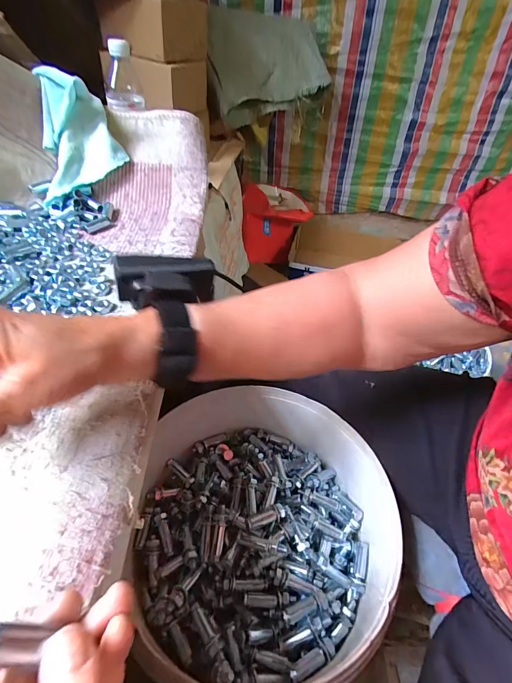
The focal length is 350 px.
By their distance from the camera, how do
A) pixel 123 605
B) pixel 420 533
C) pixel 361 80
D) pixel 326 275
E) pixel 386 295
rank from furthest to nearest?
1. pixel 361 80
2. pixel 420 533
3. pixel 326 275
4. pixel 386 295
5. pixel 123 605

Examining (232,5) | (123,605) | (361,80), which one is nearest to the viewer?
(123,605)

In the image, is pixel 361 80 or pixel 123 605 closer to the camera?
pixel 123 605

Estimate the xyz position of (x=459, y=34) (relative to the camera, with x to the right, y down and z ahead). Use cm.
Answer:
(64.1, -96.8, 109.1)

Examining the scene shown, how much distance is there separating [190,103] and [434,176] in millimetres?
986

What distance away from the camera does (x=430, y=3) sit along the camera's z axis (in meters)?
1.06

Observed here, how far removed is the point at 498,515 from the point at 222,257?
666 mm

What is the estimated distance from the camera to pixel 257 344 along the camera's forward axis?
9.77 inches

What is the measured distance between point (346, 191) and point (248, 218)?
0.43 m

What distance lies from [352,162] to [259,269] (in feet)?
1.75

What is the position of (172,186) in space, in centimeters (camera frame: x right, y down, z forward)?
(-12.8, -23.6, 52.9)

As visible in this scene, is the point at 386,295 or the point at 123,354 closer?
the point at 123,354

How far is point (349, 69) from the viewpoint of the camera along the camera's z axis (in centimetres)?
114.8

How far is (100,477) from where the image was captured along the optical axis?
230mm

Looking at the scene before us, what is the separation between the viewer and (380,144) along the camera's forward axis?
1238mm

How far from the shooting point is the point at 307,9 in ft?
3.33

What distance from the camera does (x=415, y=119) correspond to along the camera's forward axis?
1200 millimetres

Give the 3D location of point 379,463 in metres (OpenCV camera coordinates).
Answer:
(0.144, 0.142, 0.404)

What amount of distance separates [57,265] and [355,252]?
52.73 inches

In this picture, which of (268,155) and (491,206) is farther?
(268,155)

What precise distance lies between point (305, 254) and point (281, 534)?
48.31 inches

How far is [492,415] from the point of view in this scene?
0.28 meters

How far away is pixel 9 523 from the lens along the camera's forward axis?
21.0 cm
